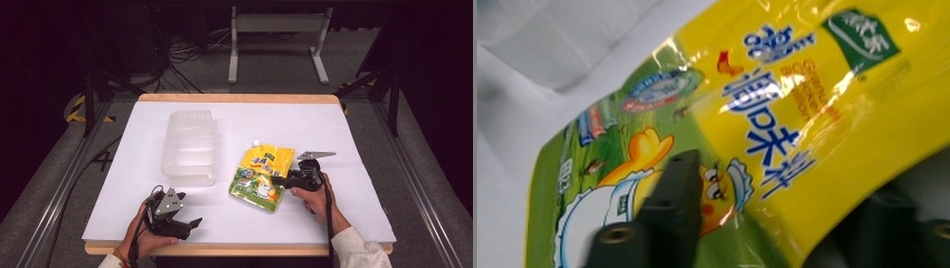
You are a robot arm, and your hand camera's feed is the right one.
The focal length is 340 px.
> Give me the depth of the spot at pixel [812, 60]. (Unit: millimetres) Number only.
133
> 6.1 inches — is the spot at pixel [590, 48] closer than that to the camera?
no
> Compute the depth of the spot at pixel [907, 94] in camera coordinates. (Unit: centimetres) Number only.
9.0
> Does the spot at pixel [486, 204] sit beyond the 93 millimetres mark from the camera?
yes
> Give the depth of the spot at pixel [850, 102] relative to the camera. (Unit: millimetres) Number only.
109
